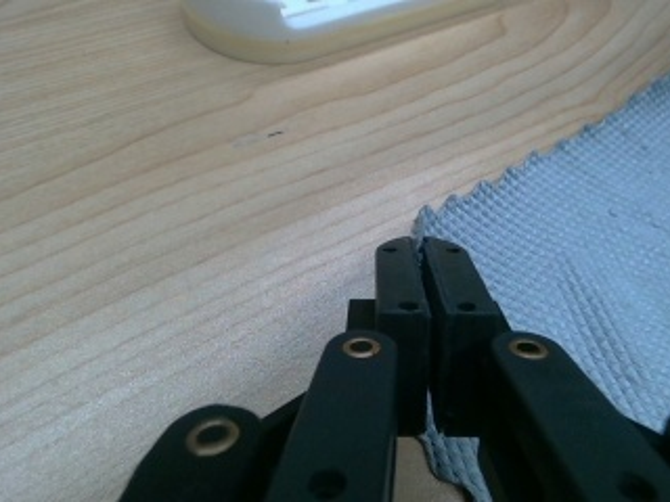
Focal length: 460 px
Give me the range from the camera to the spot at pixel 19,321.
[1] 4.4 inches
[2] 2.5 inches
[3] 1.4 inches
1
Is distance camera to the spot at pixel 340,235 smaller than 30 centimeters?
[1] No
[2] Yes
2
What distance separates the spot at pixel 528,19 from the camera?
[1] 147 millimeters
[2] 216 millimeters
2
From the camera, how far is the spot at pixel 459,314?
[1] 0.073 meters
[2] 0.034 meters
1
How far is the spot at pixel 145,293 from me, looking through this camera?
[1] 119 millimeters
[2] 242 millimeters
1
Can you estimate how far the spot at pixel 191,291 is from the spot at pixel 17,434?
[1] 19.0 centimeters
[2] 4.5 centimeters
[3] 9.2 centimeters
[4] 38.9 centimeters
2
